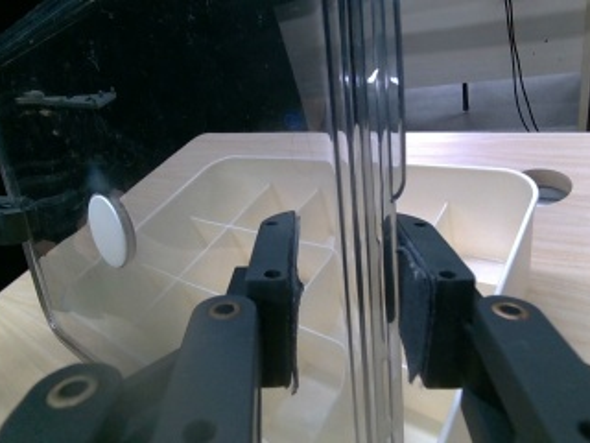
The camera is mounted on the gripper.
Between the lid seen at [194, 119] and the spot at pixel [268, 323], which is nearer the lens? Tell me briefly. The spot at pixel [268, 323], it seems.
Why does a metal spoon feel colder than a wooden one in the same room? Metal conducts heat away from your hand faster than wood does.
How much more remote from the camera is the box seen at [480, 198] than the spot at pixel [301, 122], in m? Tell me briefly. 0.149 metres farther.
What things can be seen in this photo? A dark two-fingered gripper, clear plastic with a white round piece on it, a cream divided tray, a pale wooden tabletop and some dark cables.
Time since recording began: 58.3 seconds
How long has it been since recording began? 58.3 seconds
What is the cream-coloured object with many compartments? A divided storage tray
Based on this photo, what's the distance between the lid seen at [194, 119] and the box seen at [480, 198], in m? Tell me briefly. 0.190 metres
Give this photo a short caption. Gripper around clear plastic above a divided tray
